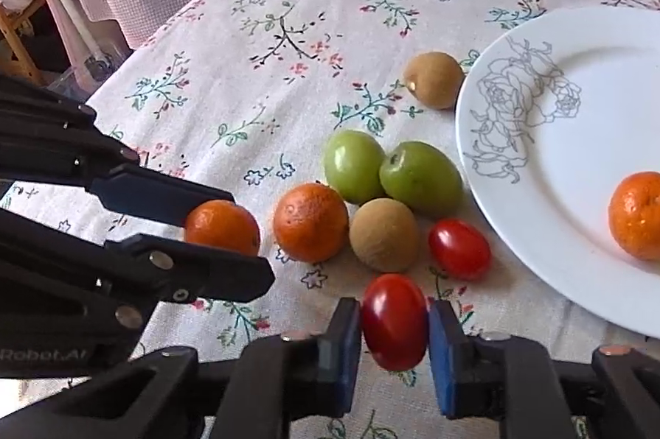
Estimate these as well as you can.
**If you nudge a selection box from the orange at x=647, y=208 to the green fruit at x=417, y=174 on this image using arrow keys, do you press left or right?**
Left

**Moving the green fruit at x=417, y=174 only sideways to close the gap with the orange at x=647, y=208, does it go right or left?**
Right

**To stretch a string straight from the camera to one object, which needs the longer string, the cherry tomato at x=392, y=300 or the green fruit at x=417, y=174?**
The green fruit

